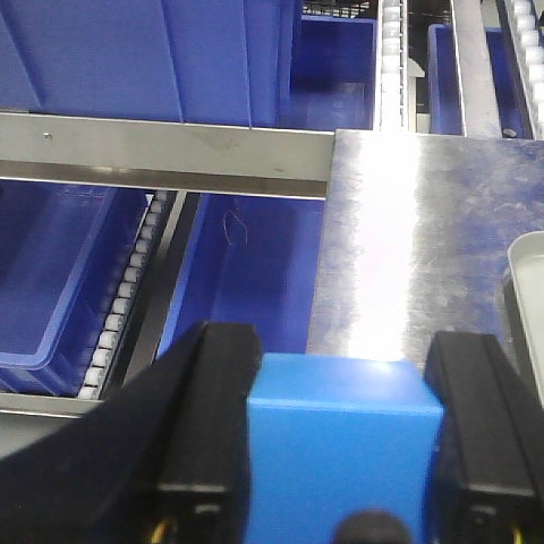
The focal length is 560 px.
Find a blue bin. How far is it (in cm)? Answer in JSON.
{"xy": [56, 243], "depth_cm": 117.7}
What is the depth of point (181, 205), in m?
1.26
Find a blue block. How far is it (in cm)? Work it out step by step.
Position in the image: (343, 430)
Opposite edges: (251, 448), (431, 451)
Span in pixels = sqrt((431 - 251)^2 + (451 - 448)^2) = 180 px
Real span: about 3.0 cm
Distance = focal length * real span / span in pixels = 560 * 3.0 / 180 = 9.3 cm
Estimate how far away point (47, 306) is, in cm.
105.9
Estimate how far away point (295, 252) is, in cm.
117.5
